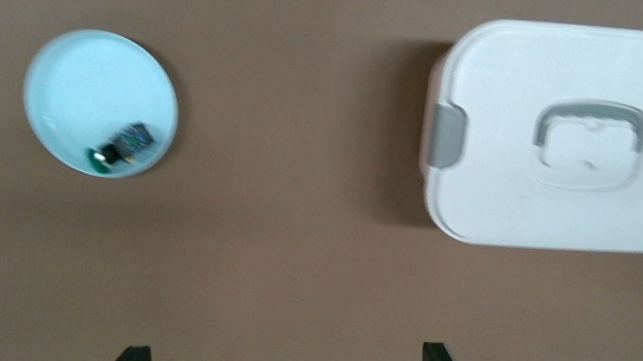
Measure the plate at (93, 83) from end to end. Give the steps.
Real size ≈ 19.3 cm
Edges: (44, 46), (157, 160)
Size in the image = √((157 - 44)² + (160 - 46)²) = 161 px
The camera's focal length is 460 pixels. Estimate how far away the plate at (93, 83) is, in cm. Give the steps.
Distance from the camera = focal length · real size / size in the image = 460 · 19.3 / 161 = 55.1 cm
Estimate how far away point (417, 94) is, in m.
0.612
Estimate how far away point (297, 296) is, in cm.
68.4
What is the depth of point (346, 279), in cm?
68.0
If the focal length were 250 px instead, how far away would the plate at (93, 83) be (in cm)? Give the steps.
Distance from the camera = focal length · real size / size in the image = 250 · 19.3 / 161 = 30.0 cm
